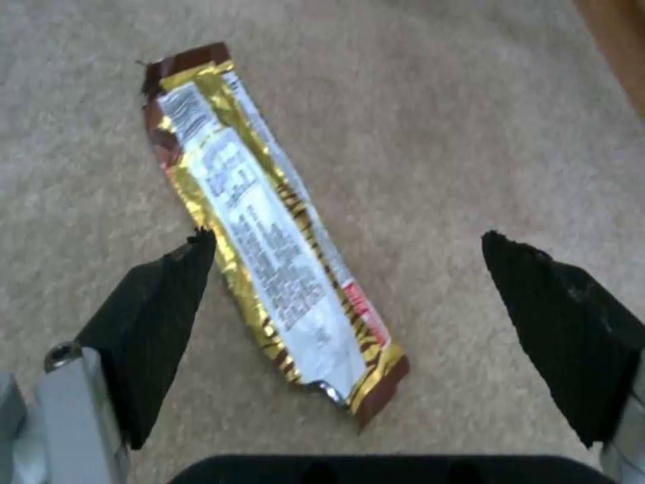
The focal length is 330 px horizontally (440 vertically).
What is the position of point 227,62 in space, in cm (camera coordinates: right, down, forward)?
(-6.8, -9.8, 23.3)

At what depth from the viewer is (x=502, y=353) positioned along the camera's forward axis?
21.8 centimetres

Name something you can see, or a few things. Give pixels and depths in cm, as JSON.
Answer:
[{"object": "wrapper", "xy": [269, 235], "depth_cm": 18.6}]

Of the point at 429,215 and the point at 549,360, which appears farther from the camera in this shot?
the point at 429,215

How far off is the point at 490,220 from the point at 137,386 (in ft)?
0.87

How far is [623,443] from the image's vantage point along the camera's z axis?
0.07 metres

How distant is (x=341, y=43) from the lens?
11.47 inches

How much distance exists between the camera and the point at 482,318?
224 millimetres

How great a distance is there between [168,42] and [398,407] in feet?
0.78

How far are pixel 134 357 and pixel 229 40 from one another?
0.22 metres

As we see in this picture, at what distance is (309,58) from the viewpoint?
0.27 metres

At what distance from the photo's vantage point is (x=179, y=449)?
14.4 centimetres

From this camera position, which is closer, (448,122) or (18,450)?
(18,450)

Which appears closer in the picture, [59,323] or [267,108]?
[59,323]

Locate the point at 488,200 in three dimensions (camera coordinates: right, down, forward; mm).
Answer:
(138, -28, 273)

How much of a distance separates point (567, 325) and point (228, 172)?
0.560 ft

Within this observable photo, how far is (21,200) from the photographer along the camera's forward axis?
0.530 feet

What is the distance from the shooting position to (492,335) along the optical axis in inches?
8.72
